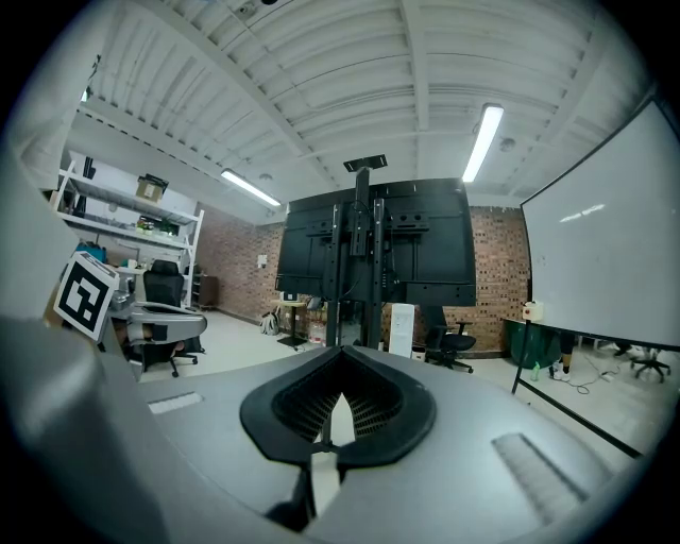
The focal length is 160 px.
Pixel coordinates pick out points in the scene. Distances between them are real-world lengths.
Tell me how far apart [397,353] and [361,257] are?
5.937ft

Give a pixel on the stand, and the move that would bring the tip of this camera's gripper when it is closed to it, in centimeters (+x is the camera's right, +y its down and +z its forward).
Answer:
(356, 267), offset (8.6, -5.5, 71.7)

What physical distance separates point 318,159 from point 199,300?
502.2 centimetres

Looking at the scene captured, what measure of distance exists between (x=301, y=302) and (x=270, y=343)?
3.016 ft

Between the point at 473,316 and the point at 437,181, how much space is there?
2254 millimetres

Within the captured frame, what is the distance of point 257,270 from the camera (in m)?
3.645

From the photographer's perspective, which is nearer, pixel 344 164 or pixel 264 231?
pixel 344 164

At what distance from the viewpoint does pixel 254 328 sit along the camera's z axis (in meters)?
3.155

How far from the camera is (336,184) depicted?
2801mm

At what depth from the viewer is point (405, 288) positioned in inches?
28.43

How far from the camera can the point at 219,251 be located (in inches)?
173.76

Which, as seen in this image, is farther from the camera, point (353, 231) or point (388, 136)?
point (388, 136)

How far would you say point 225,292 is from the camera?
4047 mm

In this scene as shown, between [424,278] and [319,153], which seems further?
[319,153]

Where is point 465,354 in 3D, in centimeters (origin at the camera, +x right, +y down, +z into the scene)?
(189.3, 132.0, 189.7)

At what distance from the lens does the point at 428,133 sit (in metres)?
1.290

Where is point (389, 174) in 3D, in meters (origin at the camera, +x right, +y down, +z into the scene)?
(0.803, -1.545, 2.397)

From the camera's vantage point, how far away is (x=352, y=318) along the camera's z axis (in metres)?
2.253
